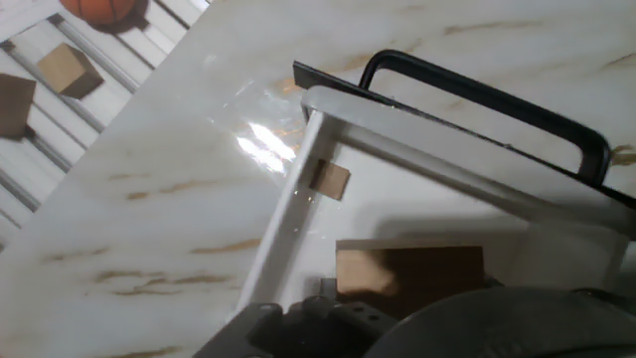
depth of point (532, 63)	38.5 cm.
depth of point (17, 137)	38.9 cm.
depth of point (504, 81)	38.6 cm.
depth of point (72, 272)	39.1 cm.
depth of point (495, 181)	20.4 cm.
